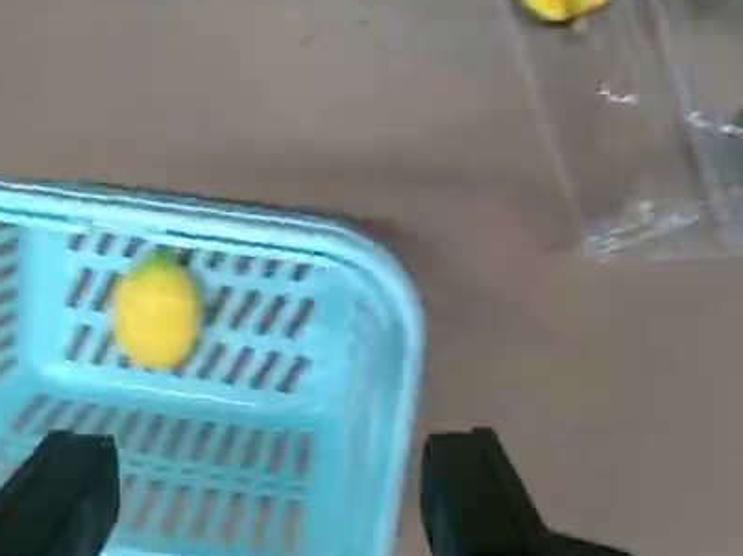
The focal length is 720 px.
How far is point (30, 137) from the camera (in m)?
0.542
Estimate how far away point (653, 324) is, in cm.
53.3
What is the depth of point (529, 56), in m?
0.498
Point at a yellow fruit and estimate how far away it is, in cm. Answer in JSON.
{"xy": [156, 296], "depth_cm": 50.6}
